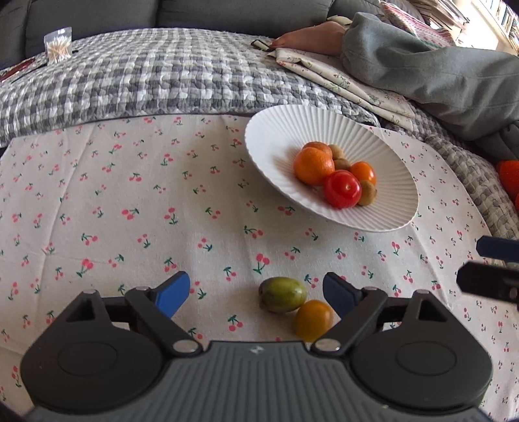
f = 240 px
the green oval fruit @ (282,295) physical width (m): 0.035
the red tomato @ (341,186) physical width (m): 0.037
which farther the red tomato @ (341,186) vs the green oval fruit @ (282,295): red tomato
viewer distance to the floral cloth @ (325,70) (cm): 36.3
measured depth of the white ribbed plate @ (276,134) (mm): 281
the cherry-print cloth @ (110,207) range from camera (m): 0.208
